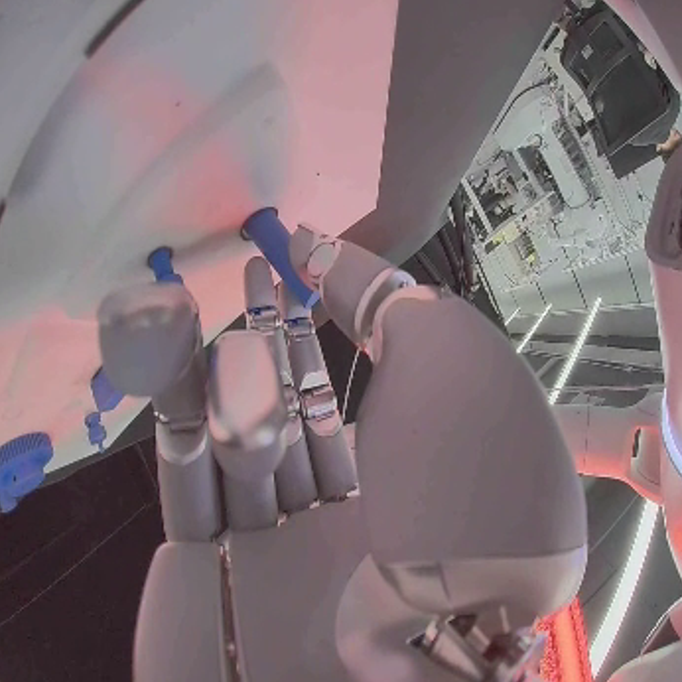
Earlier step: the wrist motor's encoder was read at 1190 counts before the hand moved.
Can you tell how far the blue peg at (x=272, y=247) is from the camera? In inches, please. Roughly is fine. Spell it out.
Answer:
Five inches.
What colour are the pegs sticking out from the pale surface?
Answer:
Blue
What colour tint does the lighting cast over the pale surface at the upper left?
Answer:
Pinkish red
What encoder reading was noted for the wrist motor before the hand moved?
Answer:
The wrist motor's encoder reading was 1190 counts.
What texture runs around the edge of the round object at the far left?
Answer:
Ridges or teeth
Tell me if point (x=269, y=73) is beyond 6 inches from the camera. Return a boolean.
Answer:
False
